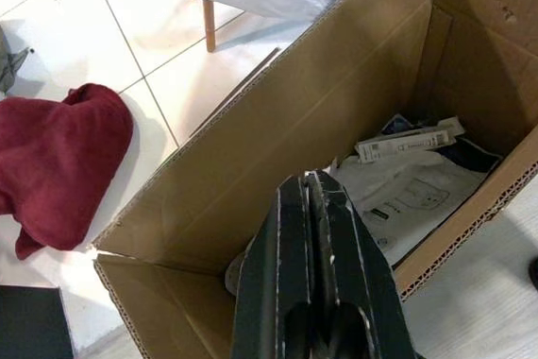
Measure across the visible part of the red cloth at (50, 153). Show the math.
Physical size: about 30.8 cm
Endpoints: (41, 100), (66, 249)
Apparent size = sqrt((66 - 41)^2 + (249 - 100)^2) = 151 px
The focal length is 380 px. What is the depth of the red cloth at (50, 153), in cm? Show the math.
Distance = focal length * physical size / apparent size = 380 * 30.8 / 151 = 77.5 cm
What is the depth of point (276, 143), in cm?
41.0
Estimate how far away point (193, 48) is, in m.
0.947
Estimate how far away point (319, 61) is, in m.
0.375
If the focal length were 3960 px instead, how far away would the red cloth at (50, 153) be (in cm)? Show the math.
Distance = focal length * physical size / apparent size = 3960 * 30.8 / 151 = 807.7 cm
